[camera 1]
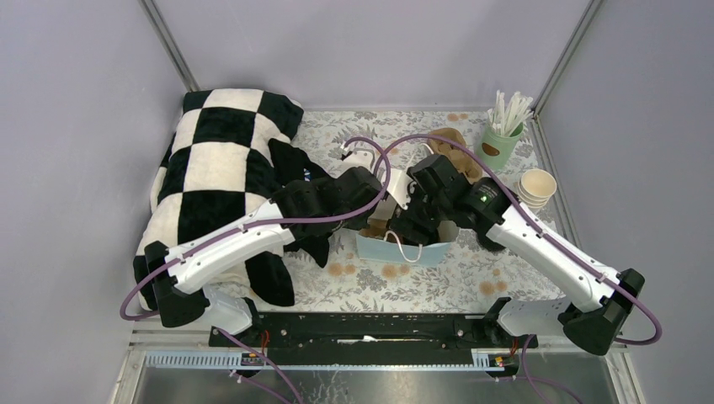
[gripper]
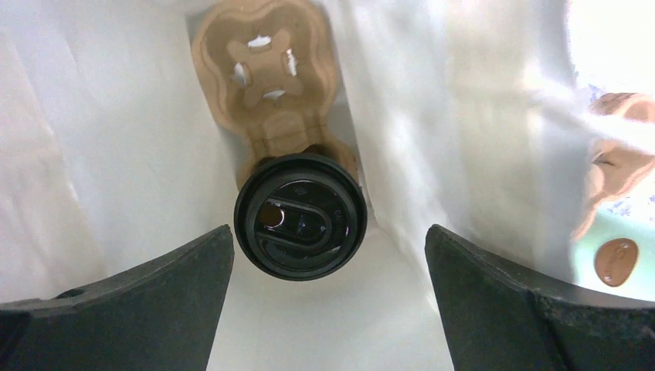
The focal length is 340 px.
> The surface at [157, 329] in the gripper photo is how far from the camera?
About 8.4 cm
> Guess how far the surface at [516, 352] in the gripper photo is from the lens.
About 7.6 cm
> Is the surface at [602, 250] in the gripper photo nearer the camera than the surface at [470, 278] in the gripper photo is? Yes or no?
No
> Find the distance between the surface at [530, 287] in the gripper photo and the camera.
About 7.7 cm
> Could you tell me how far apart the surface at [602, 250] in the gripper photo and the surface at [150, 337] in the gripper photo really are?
About 48.7 cm
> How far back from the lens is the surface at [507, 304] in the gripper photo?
About 7.9 cm
